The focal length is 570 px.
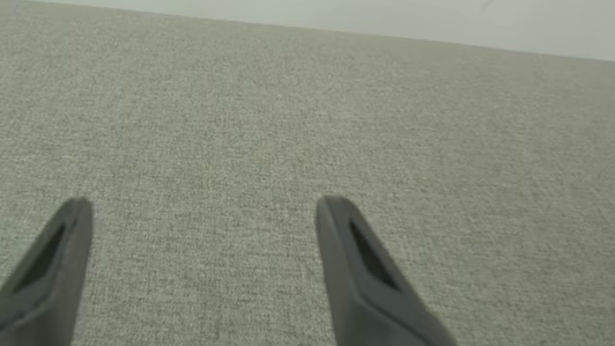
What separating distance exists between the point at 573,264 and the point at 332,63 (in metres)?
0.187

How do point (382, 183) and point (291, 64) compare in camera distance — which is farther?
point (291, 64)

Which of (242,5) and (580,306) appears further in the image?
(242,5)

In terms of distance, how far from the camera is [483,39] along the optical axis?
656mm

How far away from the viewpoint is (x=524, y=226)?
257 mm

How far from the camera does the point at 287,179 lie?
0.819 feet

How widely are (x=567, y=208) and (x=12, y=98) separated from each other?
269 mm

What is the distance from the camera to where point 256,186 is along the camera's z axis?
24.2cm

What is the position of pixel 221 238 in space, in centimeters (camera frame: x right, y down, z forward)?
(-3.3, 2.6, 21.3)

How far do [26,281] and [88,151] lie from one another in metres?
0.172

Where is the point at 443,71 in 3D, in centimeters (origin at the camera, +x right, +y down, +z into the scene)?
(8.6, -6.5, 39.3)

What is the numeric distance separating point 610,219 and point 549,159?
45 millimetres

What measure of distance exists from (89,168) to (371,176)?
0.411 feet

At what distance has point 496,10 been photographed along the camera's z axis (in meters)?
0.639

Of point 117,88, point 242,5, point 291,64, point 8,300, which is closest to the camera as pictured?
point 8,300

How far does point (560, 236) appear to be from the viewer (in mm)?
257

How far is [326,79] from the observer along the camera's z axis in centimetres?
34.2

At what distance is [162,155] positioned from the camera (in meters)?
0.247

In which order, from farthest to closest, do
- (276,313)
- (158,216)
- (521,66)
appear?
(521,66), (158,216), (276,313)

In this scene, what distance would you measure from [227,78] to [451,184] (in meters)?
0.133

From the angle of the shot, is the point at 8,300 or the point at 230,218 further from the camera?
the point at 230,218

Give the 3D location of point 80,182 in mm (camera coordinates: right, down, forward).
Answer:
(-94, 4, 222)

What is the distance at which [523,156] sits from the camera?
1.002 ft
